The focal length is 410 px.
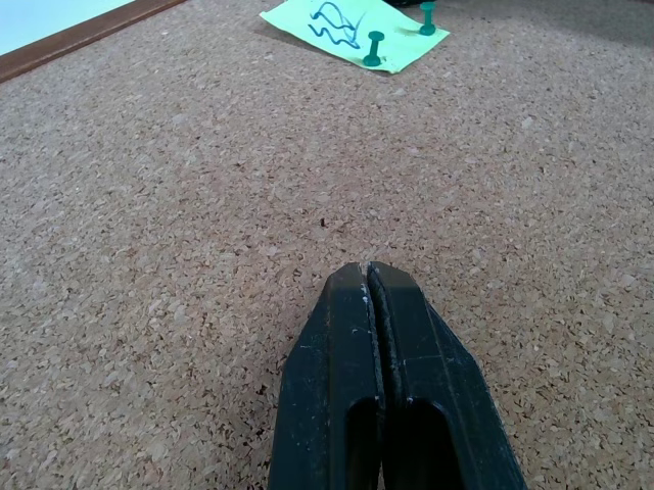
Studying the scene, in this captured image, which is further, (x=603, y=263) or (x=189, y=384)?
(x=603, y=263)

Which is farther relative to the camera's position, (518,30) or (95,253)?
(518,30)

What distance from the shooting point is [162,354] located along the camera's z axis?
97 millimetres

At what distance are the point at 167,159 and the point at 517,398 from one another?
0.13 m

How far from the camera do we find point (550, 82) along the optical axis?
166 millimetres

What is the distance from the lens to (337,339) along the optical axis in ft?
0.23

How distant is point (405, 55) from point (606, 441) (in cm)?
15.9

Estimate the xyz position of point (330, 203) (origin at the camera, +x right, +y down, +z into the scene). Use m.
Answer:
(0.001, -0.013, 0.126)

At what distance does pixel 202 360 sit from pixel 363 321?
0.145ft

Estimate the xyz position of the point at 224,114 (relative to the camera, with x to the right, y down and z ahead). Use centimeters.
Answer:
(-3.9, -5.0, 15.4)

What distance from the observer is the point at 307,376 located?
0.07 metres

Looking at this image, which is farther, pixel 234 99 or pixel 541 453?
pixel 234 99

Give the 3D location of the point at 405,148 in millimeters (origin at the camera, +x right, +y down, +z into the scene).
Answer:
(28, -34, 142)

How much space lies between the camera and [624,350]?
9.8 centimetres

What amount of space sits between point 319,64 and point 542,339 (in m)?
0.14

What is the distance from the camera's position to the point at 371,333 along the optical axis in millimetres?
70

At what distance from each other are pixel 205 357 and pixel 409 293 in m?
0.05

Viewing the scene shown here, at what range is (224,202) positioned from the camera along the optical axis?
0.13 m

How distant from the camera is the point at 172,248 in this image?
116 millimetres

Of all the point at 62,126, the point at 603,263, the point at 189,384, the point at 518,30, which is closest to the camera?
the point at 189,384

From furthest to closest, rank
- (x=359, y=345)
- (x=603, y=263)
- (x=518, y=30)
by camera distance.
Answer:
(x=518, y=30), (x=603, y=263), (x=359, y=345)

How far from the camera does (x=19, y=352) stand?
97mm

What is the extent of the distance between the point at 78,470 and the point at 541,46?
0.23 metres
